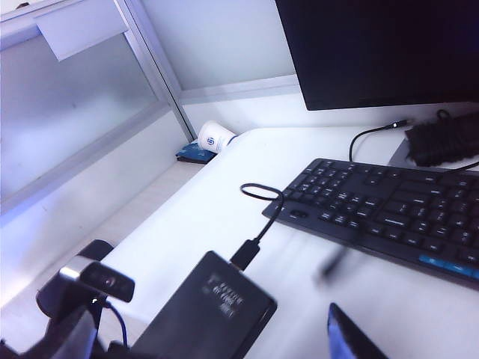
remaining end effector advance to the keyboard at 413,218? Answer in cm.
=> 22.9 cm
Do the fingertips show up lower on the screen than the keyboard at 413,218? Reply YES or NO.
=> YES
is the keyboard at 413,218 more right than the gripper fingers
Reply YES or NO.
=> YES
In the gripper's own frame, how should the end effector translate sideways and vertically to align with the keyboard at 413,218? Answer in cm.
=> 18.4 cm right and 14.5 cm down
